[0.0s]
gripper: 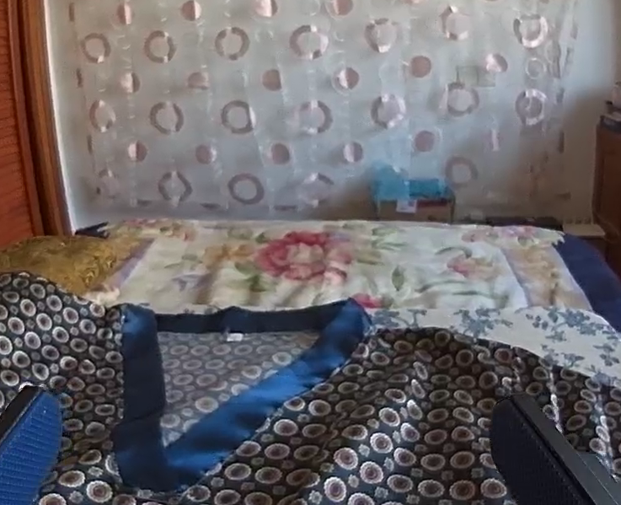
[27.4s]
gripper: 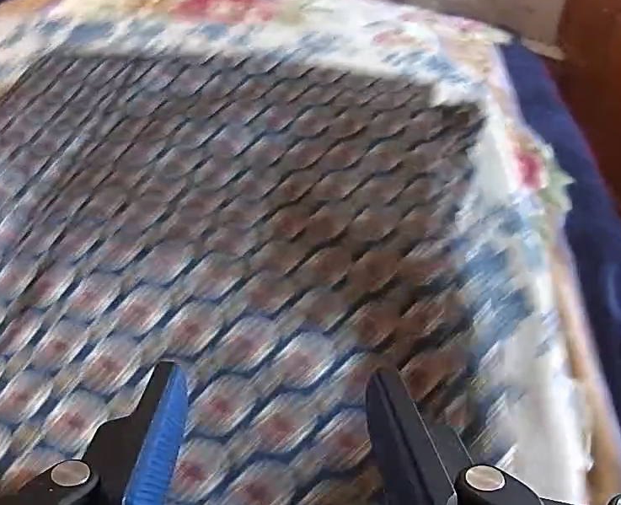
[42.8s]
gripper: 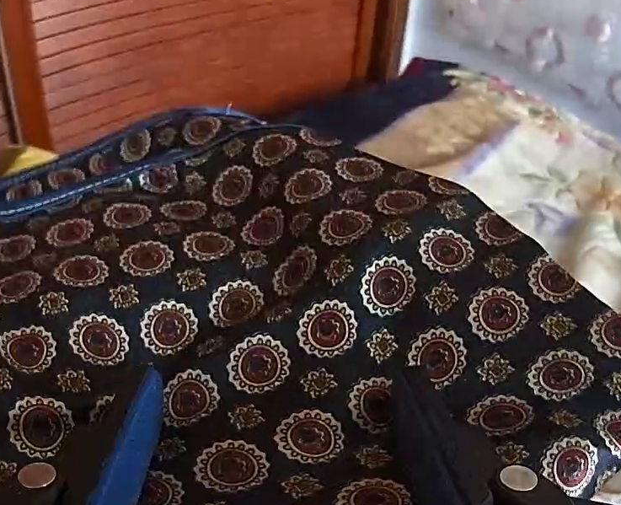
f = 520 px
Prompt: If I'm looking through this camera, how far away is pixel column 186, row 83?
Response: about 0.72 m

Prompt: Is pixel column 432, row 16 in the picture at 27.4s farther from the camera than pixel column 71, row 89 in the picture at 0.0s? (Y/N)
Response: N

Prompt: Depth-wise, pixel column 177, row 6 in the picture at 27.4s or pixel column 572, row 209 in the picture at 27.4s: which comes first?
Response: pixel column 572, row 209 in the picture at 27.4s

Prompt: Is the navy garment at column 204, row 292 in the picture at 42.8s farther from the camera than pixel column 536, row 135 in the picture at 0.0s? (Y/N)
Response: N

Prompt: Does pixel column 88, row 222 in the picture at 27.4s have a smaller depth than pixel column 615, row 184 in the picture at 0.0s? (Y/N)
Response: Y

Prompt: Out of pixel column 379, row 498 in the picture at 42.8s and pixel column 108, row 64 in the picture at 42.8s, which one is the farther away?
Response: pixel column 108, row 64 in the picture at 42.8s

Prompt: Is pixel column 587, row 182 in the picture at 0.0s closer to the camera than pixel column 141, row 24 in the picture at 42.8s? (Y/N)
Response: N

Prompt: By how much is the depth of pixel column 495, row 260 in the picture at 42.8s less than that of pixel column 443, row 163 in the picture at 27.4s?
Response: 0.12 m

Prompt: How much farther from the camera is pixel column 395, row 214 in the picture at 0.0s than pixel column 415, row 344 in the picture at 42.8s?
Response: 1.83 m

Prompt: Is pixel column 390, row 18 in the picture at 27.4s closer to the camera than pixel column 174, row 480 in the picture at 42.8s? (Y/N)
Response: N

